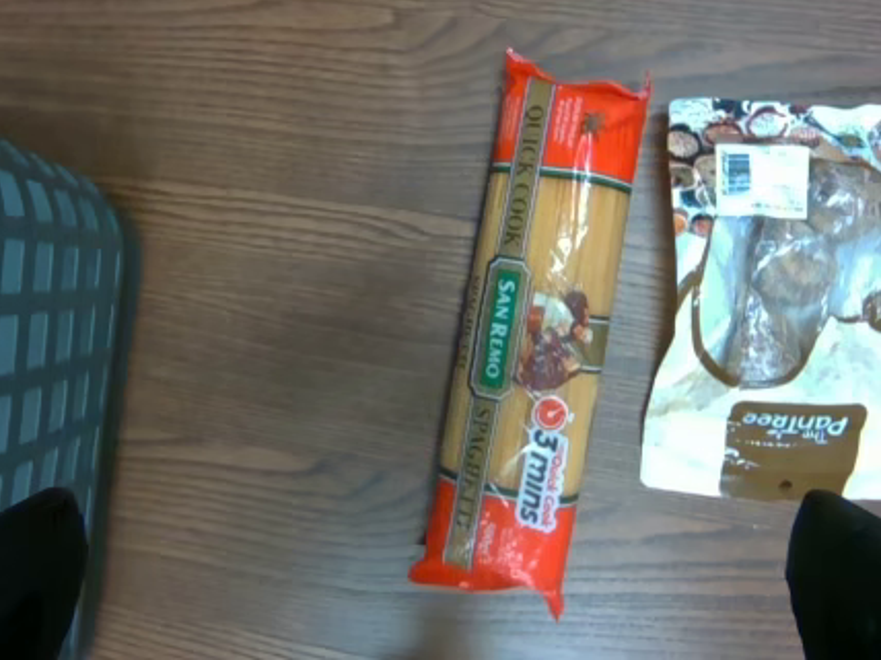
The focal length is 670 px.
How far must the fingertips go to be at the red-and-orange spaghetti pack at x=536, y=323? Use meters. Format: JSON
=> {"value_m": 0.280}
